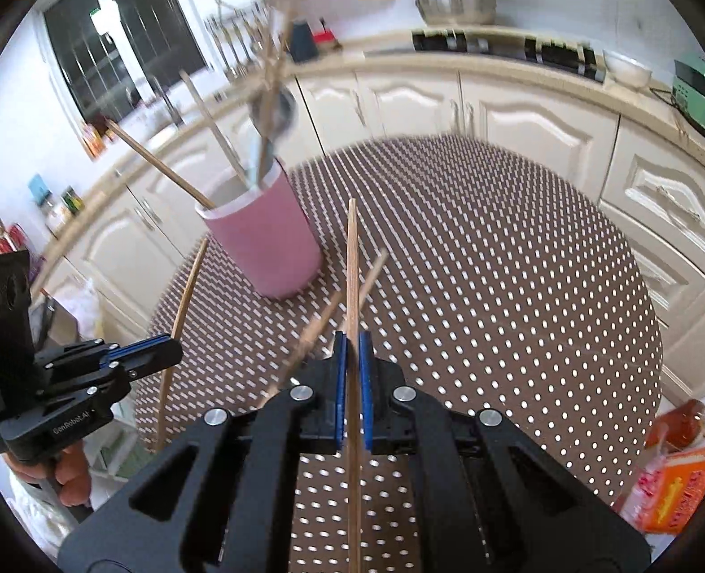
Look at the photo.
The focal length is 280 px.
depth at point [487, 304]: 0.213m.
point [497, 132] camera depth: 0.450m.
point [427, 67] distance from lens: 0.447m.
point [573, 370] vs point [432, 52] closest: Point [573, 370].
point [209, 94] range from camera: 1.099m.
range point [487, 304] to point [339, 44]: 1.564m.
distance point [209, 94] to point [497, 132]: 1.461m.
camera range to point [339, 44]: 1.061m.
